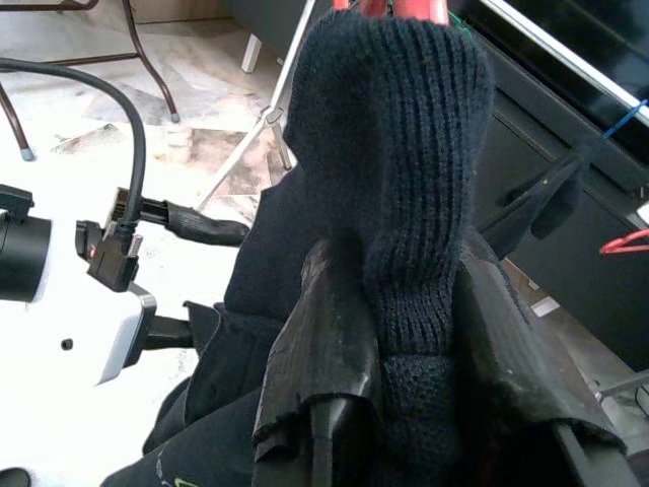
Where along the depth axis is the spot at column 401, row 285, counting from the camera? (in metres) About 0.062 metres.
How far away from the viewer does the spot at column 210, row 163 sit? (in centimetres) About 119.1 centimetres.
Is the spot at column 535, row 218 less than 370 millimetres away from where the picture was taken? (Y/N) N.
